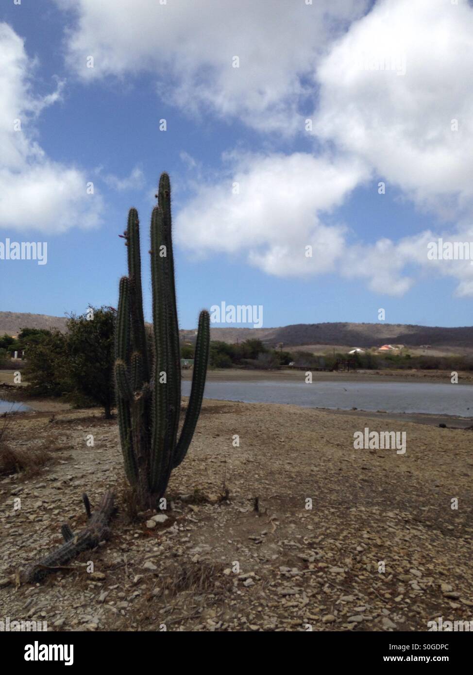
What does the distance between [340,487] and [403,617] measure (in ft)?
12.6

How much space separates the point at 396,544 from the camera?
18.1 ft

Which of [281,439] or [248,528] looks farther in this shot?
[281,439]

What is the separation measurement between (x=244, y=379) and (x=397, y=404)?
89.7ft

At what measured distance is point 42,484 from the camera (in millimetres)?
7324

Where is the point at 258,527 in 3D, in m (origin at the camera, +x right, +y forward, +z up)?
(0.27, 5.74, -2.28)

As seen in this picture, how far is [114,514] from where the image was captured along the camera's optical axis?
583cm

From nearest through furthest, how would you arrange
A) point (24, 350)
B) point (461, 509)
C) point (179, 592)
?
point (179, 592)
point (461, 509)
point (24, 350)

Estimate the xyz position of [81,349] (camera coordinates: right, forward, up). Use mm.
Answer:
(-4825, 14875, -385)

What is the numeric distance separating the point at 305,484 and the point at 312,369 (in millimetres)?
61917

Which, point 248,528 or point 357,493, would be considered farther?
point 357,493

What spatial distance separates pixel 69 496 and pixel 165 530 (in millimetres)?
2003

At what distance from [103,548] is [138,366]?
2.12m

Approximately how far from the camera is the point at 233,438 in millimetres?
11820

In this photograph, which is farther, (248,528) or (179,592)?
(248,528)

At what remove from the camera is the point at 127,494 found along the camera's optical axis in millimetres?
6070

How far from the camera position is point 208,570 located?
4578 mm

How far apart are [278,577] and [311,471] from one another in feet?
14.4

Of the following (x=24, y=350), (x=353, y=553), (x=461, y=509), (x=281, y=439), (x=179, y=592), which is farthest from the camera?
(x=24, y=350)

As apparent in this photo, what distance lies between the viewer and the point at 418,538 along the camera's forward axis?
228 inches

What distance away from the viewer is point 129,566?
470 cm

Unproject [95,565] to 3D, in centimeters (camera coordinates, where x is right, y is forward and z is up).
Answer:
(-138, 470, -224)

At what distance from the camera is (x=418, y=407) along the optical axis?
28078mm
